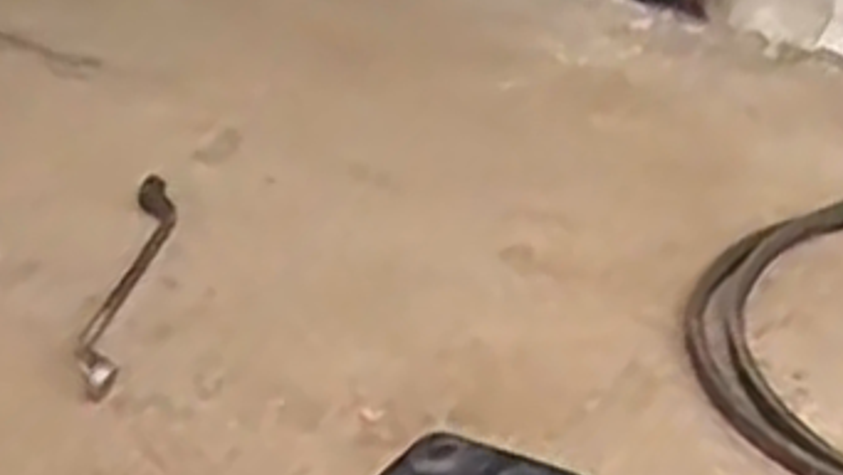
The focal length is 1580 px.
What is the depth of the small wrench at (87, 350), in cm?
87.9
